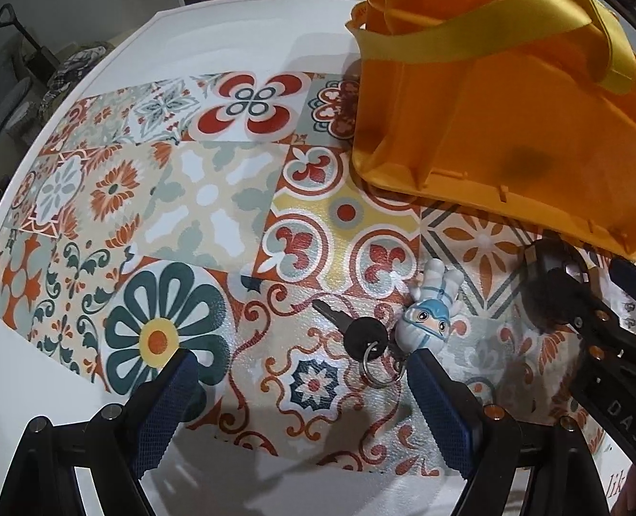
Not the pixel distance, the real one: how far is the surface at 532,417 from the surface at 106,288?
288 mm
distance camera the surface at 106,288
I'd say 160 mm.
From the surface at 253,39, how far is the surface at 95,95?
About 217 mm, straight-line.
